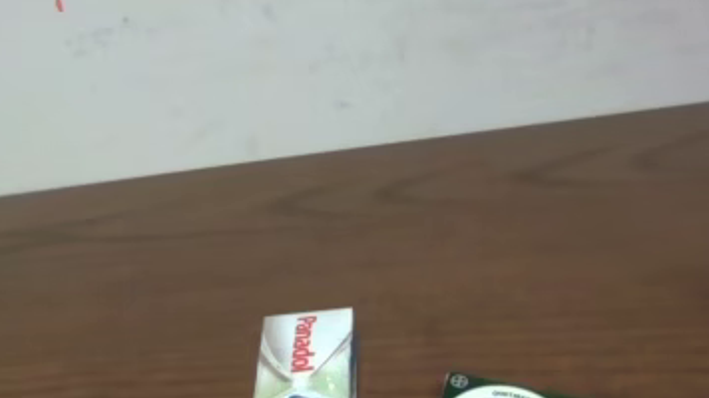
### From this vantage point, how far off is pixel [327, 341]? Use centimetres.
32 centimetres.

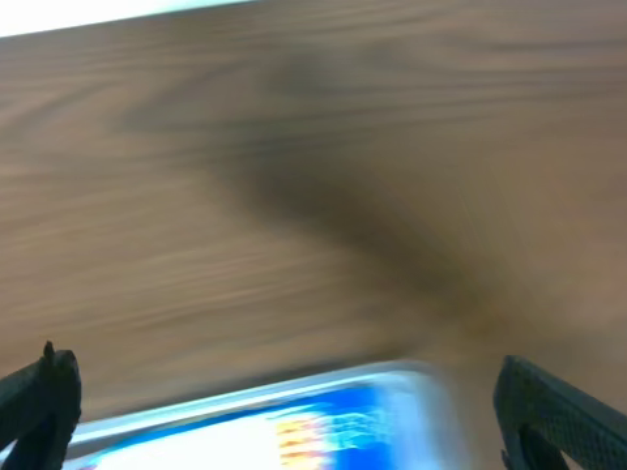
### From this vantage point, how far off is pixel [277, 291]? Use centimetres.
32 centimetres.

